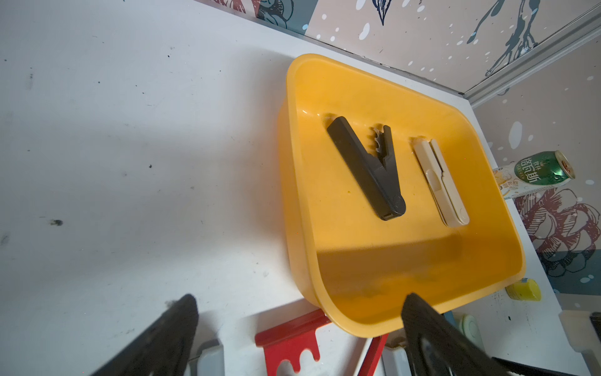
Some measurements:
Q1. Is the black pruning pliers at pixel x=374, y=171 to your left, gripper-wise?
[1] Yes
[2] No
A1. 2

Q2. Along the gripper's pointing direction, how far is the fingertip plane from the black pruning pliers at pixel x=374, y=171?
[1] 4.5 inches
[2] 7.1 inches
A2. 2

